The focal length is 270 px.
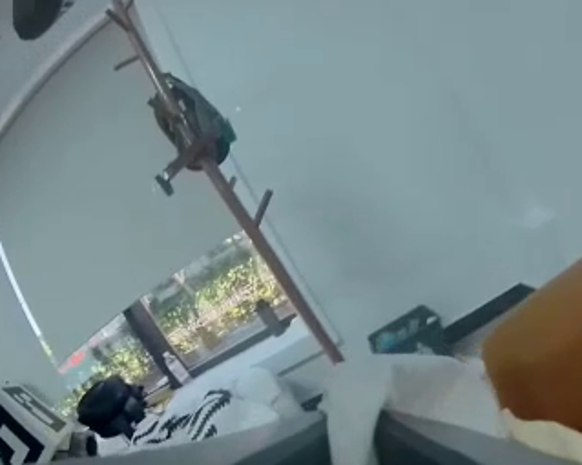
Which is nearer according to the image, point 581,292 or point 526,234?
point 581,292

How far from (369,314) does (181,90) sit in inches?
39.24

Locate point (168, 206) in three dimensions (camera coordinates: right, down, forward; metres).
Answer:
(-0.567, -0.125, 1.291)

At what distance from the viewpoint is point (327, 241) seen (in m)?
1.075

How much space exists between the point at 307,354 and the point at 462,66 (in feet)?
4.371

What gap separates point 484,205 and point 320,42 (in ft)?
3.056

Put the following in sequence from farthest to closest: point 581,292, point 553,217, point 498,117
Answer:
point 498,117 > point 553,217 > point 581,292

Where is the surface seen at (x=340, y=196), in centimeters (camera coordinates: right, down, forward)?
(18.5, -14.2, 105.4)

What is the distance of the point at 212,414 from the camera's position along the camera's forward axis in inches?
32.44

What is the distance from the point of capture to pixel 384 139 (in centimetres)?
100.8

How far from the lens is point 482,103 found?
0.822 metres

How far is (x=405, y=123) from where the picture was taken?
98.5 centimetres

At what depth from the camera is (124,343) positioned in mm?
1710

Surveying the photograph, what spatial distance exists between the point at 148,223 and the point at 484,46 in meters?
1.533

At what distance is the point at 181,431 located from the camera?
866 mm

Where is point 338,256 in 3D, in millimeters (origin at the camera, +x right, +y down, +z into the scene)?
(183, 91, 1067)

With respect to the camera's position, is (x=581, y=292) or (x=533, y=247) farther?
(x=533, y=247)

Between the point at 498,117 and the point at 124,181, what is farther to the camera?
the point at 124,181

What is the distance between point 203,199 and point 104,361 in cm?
153.9

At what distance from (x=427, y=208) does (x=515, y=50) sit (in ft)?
2.043

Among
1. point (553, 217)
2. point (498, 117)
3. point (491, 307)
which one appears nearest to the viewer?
point (553, 217)

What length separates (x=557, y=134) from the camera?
568mm

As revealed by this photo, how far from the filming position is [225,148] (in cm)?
70.2
